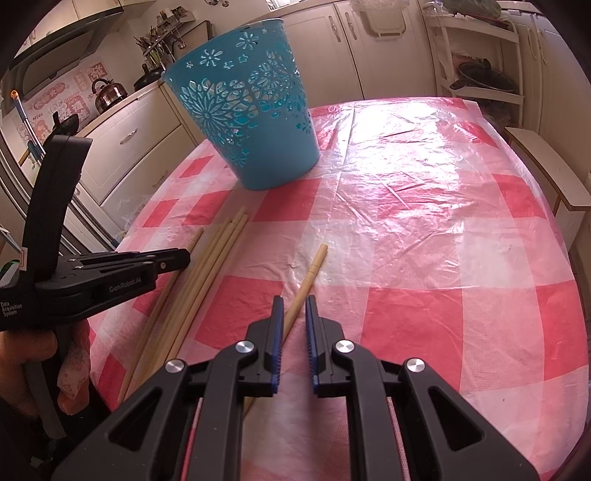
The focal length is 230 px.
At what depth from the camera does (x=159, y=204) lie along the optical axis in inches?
12.57

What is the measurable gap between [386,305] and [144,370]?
184mm

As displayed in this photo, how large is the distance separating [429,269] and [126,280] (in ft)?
0.57

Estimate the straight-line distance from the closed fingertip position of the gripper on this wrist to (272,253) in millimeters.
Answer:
55

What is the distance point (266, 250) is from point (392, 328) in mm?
108

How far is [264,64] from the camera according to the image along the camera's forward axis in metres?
0.13

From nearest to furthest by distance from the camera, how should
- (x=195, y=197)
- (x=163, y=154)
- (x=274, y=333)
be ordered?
(x=274, y=333)
(x=195, y=197)
(x=163, y=154)

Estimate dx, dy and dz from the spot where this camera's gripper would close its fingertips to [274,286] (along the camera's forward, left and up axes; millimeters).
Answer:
(21, 15, 11)

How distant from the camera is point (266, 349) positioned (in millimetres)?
78

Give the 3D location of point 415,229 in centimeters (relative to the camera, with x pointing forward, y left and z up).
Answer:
(13.7, -8.0, 1.2)

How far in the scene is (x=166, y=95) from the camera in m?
1.03

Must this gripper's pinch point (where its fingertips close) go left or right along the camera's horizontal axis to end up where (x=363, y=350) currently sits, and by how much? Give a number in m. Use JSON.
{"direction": "right", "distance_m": 0.024}

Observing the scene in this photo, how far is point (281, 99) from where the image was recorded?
0.533 feet

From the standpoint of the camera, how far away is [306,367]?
0.11m

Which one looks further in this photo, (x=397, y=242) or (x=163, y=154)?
(x=163, y=154)

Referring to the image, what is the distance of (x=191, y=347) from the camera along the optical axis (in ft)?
0.45

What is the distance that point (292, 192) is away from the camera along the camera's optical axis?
0.696ft

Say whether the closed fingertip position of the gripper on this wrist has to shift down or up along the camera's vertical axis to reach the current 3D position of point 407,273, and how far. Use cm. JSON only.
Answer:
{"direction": "up", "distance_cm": 2.1}

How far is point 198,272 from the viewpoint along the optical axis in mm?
182

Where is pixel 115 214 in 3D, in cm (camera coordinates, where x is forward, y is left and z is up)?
(86.3, 90.3, 16.6)

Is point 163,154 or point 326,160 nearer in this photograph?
point 326,160

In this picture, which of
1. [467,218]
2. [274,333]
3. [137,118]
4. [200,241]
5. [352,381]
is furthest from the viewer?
[137,118]

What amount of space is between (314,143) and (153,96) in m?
1.41

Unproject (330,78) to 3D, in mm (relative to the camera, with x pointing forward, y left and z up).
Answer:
(842, -163, 794)

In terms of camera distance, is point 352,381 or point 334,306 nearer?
point 352,381

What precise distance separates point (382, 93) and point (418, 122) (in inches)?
34.23

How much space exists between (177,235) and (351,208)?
19.3 cm
